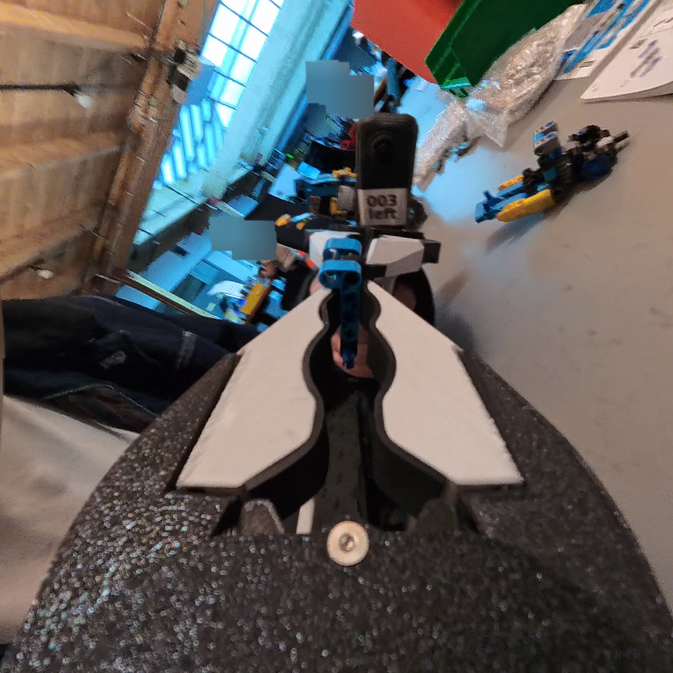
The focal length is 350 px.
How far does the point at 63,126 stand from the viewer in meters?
3.809

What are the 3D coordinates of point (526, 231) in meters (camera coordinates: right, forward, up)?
(0.148, 0.260, 0.082)

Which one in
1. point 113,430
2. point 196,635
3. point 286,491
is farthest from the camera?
point 113,430

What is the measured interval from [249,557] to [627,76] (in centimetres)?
36.3

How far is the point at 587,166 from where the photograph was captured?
214 millimetres

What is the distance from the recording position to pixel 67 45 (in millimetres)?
3299

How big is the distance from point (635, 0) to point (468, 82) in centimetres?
18.0

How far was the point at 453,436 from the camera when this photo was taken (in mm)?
72

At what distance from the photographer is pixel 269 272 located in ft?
11.742

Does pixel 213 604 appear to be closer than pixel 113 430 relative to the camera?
Yes

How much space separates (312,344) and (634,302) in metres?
0.161

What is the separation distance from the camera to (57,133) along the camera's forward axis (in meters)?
3.790

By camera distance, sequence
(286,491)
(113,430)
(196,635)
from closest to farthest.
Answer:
(196,635)
(286,491)
(113,430)

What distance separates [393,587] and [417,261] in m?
0.162

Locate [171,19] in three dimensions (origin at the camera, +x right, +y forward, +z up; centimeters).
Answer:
(-188.0, 392.1, 363.7)

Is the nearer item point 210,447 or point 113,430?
point 210,447

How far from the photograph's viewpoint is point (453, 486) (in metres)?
0.064

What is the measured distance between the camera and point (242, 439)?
7.4cm

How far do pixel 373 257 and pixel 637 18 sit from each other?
350 mm

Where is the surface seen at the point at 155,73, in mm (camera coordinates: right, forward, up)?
(-2161, 4158, 3179)

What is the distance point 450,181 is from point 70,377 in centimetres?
47.5

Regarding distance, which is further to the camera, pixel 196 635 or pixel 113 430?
pixel 113 430

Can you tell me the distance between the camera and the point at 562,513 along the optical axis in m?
0.059
